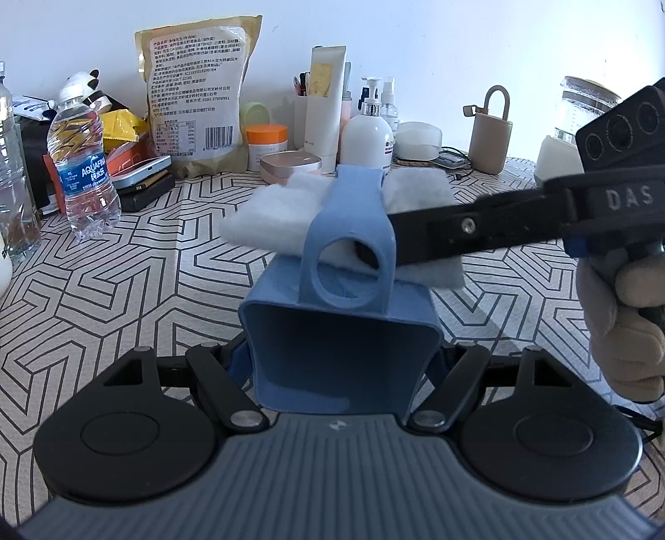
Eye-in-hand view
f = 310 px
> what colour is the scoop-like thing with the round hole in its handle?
it's a dusty blue.
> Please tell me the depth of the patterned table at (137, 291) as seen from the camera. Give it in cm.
19.7 cm
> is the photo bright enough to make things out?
yes, it's well lit
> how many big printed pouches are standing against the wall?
there's just one.
